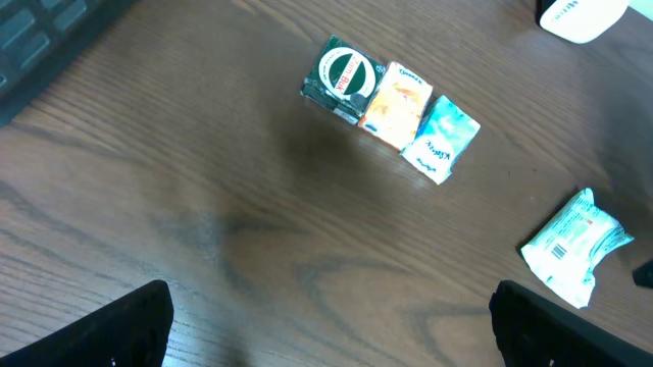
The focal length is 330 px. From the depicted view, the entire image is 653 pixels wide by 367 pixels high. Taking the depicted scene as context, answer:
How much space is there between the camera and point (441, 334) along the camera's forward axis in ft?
0.986

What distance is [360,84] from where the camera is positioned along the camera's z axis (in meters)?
0.309

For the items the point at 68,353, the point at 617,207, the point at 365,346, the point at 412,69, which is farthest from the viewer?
the point at 617,207

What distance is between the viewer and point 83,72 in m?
0.264

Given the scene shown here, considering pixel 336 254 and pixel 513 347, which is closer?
pixel 513 347

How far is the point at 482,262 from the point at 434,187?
0.090 metres

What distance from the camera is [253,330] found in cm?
25.6

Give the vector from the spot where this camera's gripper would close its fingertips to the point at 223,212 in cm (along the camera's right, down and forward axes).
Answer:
(-8.5, -1.1, 17.6)

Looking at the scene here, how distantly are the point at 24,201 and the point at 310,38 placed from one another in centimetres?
27.5

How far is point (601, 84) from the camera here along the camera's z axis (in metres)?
0.461

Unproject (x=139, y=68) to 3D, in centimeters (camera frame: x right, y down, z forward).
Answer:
(-16.1, -9.8, 27.8)

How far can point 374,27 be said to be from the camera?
365 mm

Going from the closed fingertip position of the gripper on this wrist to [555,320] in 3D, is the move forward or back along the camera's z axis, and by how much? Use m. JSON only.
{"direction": "back", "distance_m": 0.026}

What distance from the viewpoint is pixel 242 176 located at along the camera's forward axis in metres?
0.282

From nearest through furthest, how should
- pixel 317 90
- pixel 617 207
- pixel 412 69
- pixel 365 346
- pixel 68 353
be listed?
1. pixel 68 353
2. pixel 365 346
3. pixel 317 90
4. pixel 412 69
5. pixel 617 207

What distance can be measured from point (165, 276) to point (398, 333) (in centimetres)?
19.8

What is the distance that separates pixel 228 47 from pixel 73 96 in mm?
131

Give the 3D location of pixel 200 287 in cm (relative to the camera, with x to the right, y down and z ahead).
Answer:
(-9.8, 7.9, 25.2)

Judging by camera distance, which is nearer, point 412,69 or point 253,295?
point 253,295

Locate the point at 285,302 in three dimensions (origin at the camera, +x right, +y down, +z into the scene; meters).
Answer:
(-0.035, 0.096, 0.268)

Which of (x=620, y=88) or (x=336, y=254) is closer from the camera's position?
(x=336, y=254)

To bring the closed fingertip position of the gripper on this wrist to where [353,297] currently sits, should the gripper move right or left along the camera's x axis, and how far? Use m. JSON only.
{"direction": "right", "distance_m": 0.022}

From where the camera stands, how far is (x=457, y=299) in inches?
12.38

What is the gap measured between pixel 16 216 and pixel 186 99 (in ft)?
0.478

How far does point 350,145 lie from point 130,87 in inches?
7.74

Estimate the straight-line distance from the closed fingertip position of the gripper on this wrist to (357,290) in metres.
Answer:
0.203

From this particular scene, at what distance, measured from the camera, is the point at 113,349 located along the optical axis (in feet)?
0.245
